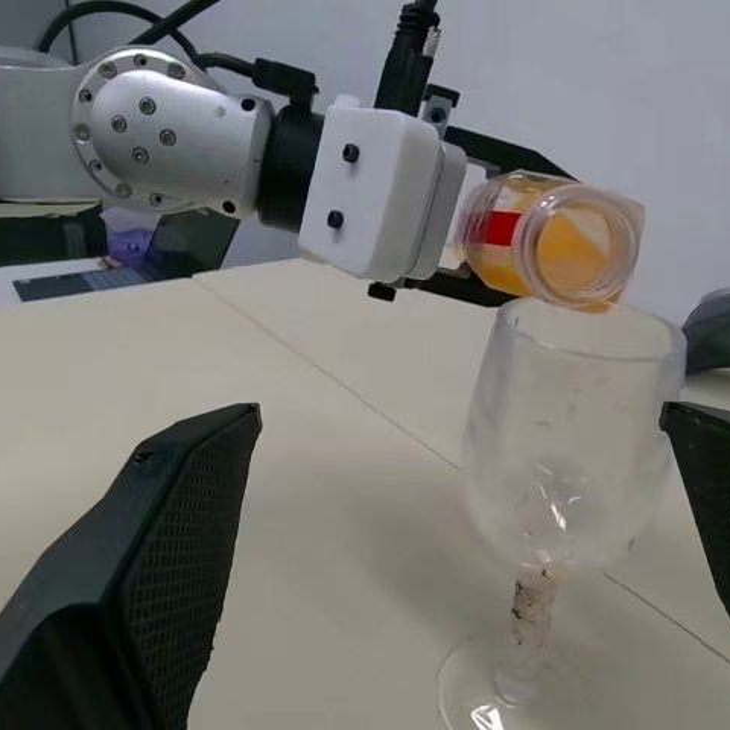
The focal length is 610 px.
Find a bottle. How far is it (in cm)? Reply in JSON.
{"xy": [539, 242], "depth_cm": 16.8}
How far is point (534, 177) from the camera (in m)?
0.182
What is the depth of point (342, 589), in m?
0.307
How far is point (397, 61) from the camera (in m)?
0.195
